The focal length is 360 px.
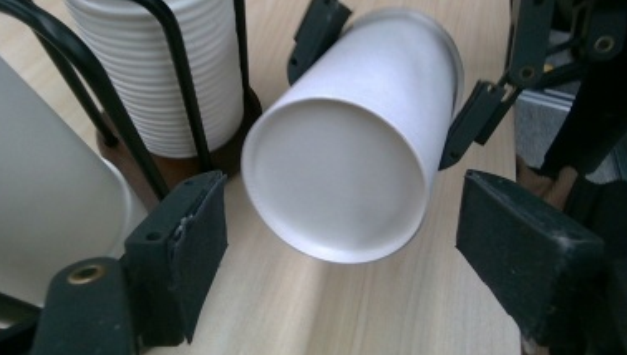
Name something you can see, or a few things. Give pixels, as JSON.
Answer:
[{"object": "black wire holder", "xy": [181, 73]}]

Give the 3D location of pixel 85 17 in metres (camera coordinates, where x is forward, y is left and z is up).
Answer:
(0.145, 0.094, 0.066)

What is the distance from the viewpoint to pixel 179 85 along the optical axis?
157 millimetres

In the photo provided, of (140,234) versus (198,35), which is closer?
(140,234)

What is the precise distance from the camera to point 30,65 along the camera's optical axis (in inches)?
10.45

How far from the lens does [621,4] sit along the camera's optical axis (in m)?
0.110

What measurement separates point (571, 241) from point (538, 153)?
4.036ft

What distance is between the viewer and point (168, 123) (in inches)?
7.63

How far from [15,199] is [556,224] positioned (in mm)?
134

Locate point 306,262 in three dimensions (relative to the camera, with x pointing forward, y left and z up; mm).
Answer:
(205, 4, -48)

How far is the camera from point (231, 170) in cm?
22.4

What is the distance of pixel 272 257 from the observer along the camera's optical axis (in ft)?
0.671

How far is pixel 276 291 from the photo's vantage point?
0.195m

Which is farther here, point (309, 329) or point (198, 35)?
point (309, 329)

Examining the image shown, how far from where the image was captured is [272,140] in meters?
0.103

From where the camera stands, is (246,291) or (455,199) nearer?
(246,291)

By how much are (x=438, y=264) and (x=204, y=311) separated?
13.3 cm
